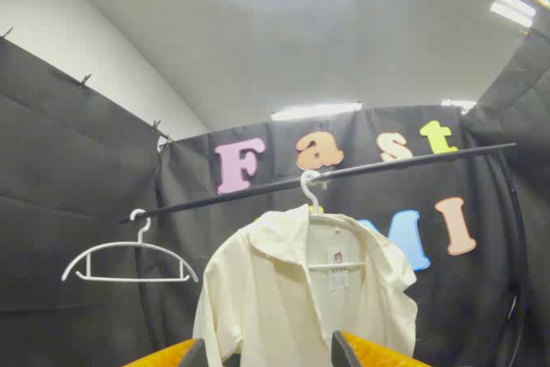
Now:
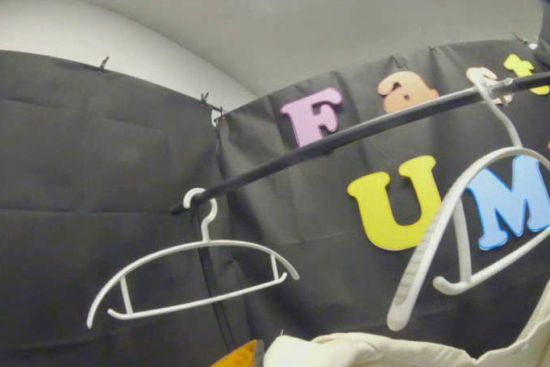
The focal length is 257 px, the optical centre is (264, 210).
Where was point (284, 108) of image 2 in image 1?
[217, 148]
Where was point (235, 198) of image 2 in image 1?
[164, 217]
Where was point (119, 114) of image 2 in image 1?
[88, 131]
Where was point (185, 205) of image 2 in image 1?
[131, 218]
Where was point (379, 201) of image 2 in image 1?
hidden
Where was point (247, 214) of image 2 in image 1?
[171, 231]
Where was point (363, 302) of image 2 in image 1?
hidden
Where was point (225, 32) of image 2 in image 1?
[193, 61]
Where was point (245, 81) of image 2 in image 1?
[197, 107]
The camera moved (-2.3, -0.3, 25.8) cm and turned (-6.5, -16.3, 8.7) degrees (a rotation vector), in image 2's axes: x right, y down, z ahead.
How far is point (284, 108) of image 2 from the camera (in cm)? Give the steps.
Same point in image 1: (217, 148)
Lens distortion: too large to triangulate
Depth ≈ 111.8 cm
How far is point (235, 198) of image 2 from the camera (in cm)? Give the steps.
Same point in image 1: (164, 217)
Lens distortion: too large to triangulate
Depth ≈ 109.2 cm
